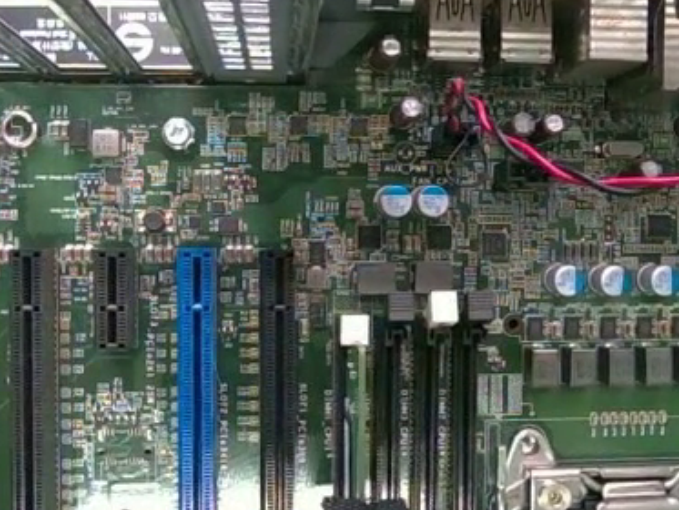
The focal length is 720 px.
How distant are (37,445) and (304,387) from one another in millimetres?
70

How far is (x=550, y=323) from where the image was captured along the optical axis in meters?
0.194

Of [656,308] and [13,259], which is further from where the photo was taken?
[656,308]

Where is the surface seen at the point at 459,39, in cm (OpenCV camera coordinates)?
(2.9, -5.3, 17.5)

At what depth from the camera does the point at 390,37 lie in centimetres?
17.9

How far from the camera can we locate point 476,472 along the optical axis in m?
0.192

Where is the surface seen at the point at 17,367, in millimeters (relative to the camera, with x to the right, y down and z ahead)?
(-82, 29, 181)

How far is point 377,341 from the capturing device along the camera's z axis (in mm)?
187

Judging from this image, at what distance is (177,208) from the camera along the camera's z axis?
185 millimetres

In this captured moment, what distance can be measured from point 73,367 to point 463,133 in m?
0.114

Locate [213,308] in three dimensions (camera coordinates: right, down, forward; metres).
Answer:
(-0.032, 0.014, 0.182)

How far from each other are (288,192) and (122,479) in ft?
0.283

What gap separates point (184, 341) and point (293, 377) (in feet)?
0.098

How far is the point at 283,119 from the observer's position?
0.614 feet

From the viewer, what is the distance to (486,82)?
0.623 ft

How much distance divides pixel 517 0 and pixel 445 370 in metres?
0.095

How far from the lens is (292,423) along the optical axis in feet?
0.614

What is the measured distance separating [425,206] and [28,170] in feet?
0.333

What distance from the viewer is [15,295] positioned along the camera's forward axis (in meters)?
0.178

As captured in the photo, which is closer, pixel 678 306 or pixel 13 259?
pixel 13 259
